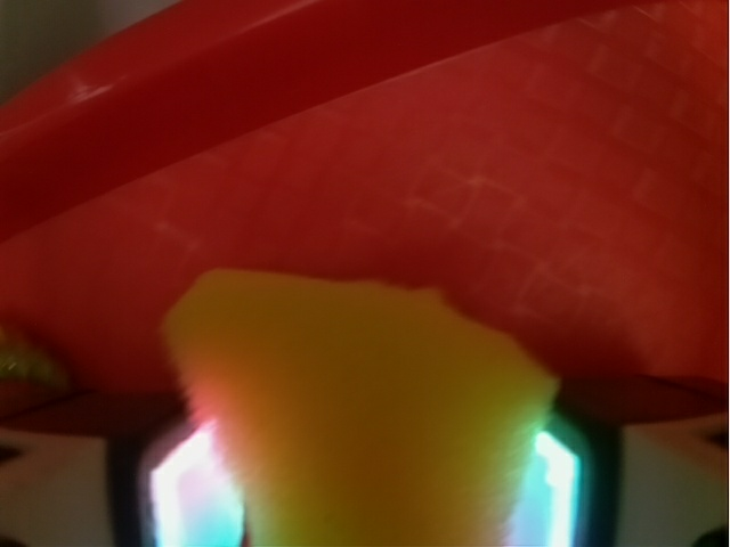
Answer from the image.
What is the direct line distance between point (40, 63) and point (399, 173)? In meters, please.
~0.082 meters

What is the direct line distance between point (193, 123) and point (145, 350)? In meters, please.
~0.044 meters

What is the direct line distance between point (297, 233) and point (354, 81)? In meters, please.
~0.029 meters

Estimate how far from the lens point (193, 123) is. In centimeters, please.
~6.6 centimeters

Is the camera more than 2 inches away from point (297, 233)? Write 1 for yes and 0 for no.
1

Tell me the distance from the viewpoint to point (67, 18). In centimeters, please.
~7.2 centimeters

